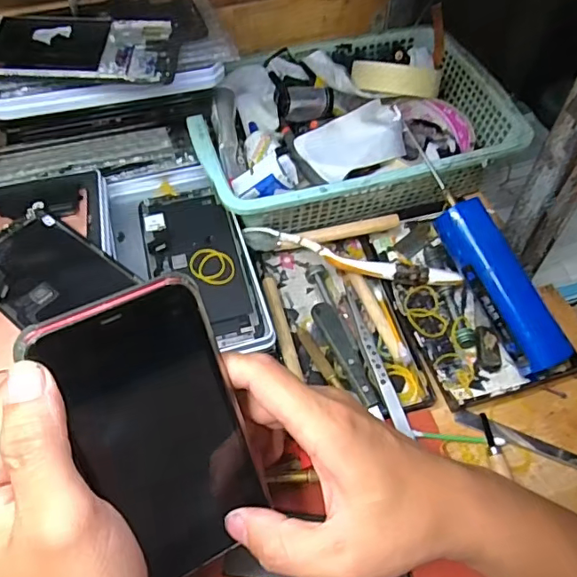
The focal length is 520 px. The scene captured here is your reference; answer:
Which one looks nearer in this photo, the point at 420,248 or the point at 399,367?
the point at 399,367

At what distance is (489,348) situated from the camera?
0.39 m

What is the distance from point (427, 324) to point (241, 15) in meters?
0.31

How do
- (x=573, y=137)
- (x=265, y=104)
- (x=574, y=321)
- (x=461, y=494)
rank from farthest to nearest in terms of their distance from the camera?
(x=265, y=104) > (x=574, y=321) > (x=573, y=137) > (x=461, y=494)

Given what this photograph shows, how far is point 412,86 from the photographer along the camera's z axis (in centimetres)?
45.6

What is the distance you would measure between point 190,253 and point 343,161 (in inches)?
5.81

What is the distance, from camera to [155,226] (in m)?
0.42

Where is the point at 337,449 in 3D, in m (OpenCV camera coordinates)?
(0.023, 0.074, 0.240)

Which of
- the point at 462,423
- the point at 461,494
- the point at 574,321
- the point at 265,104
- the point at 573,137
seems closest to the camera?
the point at 461,494

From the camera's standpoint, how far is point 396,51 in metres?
0.52

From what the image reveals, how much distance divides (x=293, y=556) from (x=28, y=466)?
0.12 m

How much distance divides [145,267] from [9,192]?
0.395 ft

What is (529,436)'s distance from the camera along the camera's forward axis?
0.36 meters

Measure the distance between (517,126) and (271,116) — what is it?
8.41 inches

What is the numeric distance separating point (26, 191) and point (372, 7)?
348 mm

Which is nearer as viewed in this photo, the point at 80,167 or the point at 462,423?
the point at 462,423

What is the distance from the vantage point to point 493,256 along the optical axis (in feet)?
1.23

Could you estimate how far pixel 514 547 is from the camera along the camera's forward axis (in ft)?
0.80

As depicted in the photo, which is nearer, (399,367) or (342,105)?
(399,367)

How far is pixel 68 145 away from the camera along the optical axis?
0.43 m

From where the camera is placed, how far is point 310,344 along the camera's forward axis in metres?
0.39

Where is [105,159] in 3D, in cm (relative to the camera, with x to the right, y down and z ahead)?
(-15.0, -10.6, 42.8)

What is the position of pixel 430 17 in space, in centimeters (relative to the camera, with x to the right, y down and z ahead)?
(13.6, -26.0, 50.0)
